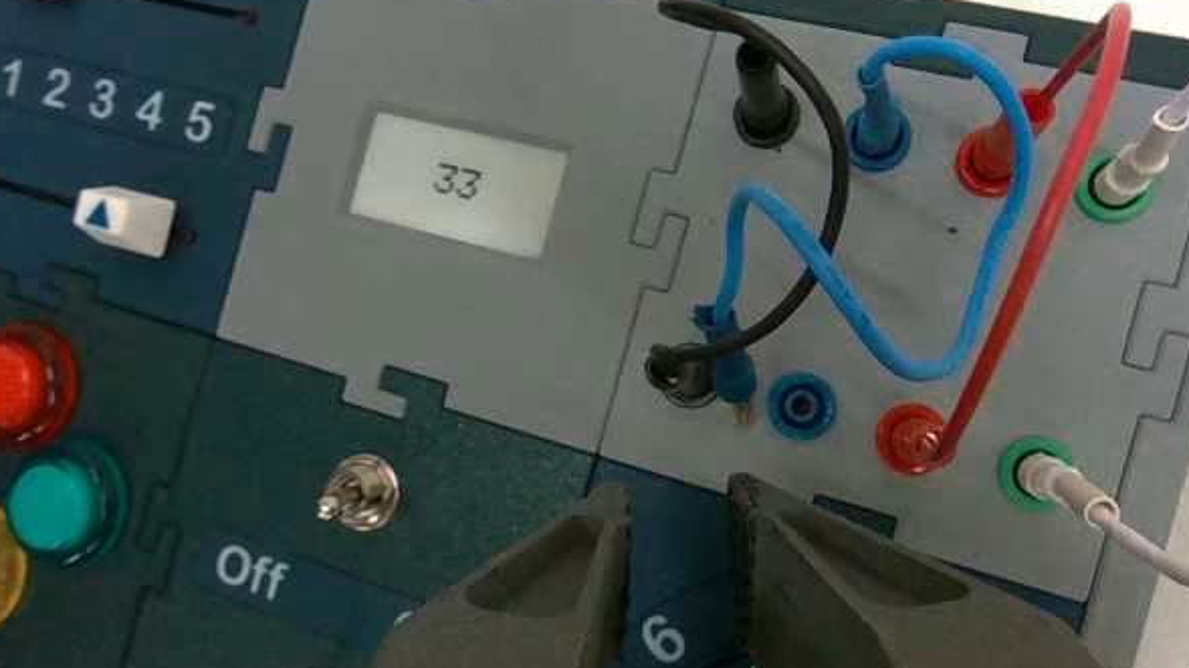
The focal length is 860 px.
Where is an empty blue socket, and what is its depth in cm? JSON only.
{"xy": [804, 406], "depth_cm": 17.6}
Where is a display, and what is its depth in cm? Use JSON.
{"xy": [459, 180], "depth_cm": 19.9}
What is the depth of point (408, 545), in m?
0.195
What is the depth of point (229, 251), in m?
0.210
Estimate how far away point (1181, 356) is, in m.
0.163
